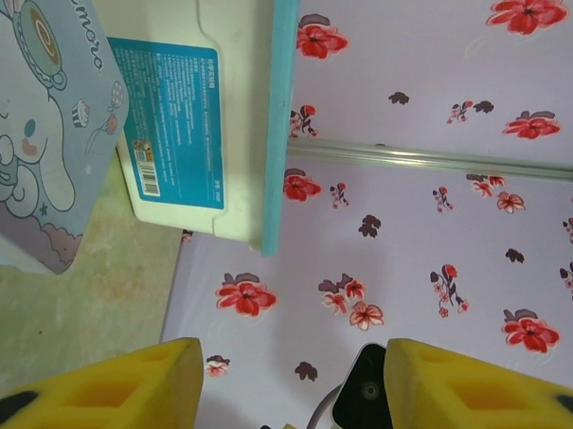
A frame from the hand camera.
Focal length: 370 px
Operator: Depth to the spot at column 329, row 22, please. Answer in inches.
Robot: 24.4
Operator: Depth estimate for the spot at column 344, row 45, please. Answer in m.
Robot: 0.660
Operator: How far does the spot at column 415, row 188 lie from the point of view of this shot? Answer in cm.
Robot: 88.6
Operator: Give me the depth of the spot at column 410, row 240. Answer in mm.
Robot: 828
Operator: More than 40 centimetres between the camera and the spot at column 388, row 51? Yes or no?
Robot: yes
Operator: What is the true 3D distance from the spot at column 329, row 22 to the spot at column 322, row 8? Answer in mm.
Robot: 29
